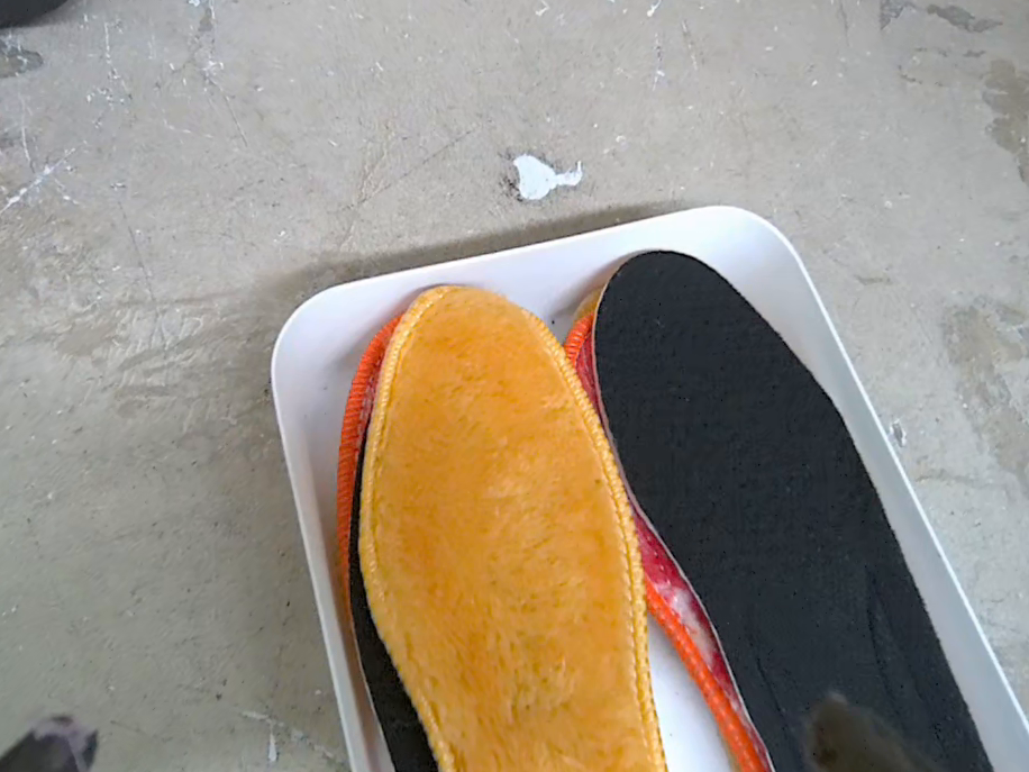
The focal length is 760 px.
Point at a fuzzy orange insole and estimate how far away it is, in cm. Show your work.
Pixel: (500, 541)
Opposite edges: (410, 694), (646, 642)
Size in pixels = sqrt((646 - 410)**2 + (694 - 642)**2) = 242 px
True size ~ 6.7 cm
Distance from the camera = focal length * true size / size in pixels = 760 * 6.7 / 242 = 21.0 cm
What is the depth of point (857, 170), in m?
0.34
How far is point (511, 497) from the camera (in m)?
0.22
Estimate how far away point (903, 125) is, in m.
0.36
